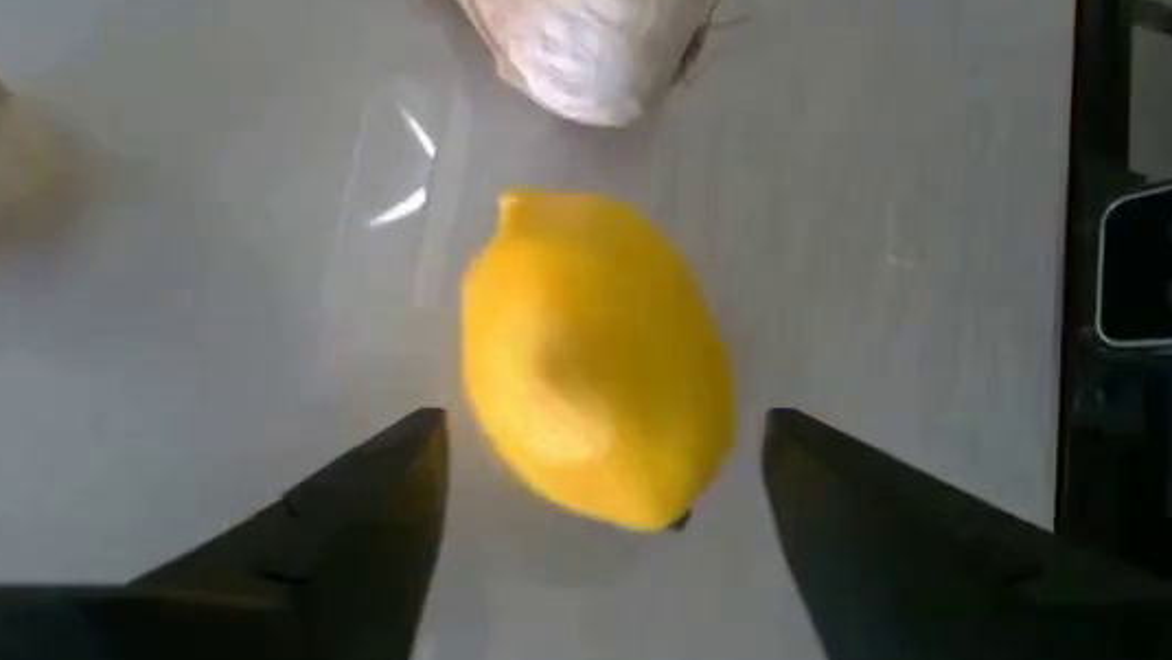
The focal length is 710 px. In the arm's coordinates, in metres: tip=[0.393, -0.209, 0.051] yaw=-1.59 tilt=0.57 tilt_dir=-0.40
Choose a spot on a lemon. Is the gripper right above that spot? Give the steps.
Lemon: at (596, 384)
Where the gripper would land: (601, 446)
Gap right in the image ≈ -0.001 m
Gap up in the image ≈ 0.010 m
Image right, in the arm's axes = (cos(yaw), sin(yaw)) = (cos(-1.59), sin(-1.59)) = (-0.019, -1.000)
Image up, in the arm's axes = (-sin(yaw), cos(yaw)) = (1.000, -0.019)
Move = gap right × image right + gap up × image up = -0.001 × (-0.019, -1.000) + 0.010 × (1.000, -0.019) = (0.010, 0.001) m
Target = tip + move = (0.393, -0.209) + (0.010, 0.001) = (0.403, -0.208) m
Length of the move = √(0.010² + 0.001²) = 0.010 m
Lined up (within 0.02 m)? 0.010 < 0.02, so yes
